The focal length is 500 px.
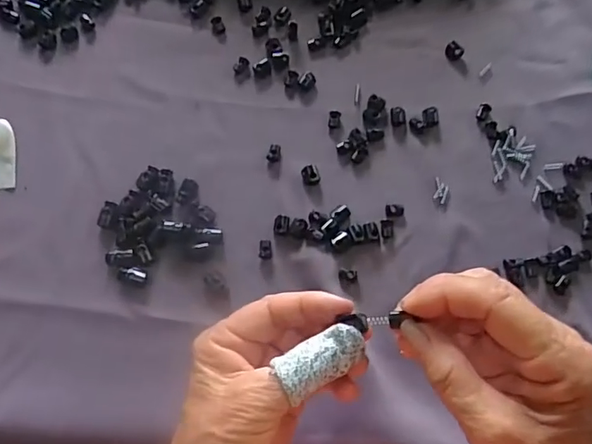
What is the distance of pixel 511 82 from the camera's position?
42.7 cm

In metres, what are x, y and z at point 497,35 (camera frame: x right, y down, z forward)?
(0.178, -0.165, 0.438)

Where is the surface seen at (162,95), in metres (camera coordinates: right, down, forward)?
(-0.112, -0.106, 0.418)

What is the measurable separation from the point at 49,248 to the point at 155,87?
15.6 centimetres

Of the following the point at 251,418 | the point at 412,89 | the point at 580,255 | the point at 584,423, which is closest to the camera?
the point at 584,423

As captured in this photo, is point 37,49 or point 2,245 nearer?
point 2,245

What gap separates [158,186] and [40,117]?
119 millimetres

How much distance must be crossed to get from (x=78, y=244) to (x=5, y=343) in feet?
0.279

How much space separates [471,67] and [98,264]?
0.349 m

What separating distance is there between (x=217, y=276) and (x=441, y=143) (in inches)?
8.35

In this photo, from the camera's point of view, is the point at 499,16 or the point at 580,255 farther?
the point at 499,16

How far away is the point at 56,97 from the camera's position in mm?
412

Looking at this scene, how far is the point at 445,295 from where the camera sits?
8.49 inches

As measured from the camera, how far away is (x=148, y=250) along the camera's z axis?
374 mm

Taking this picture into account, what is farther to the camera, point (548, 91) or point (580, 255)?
point (548, 91)

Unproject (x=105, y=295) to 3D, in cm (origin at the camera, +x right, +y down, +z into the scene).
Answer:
(-14.0, 5.4, 36.6)

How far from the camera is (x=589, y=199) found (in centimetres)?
39.6

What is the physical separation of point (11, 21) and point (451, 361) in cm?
44.5

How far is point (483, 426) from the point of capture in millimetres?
203

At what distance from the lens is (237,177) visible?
39.8 cm

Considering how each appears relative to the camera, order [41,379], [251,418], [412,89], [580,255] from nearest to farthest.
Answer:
[251,418] → [41,379] → [580,255] → [412,89]

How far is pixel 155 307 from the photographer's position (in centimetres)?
36.6

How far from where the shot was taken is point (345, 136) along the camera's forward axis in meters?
0.408
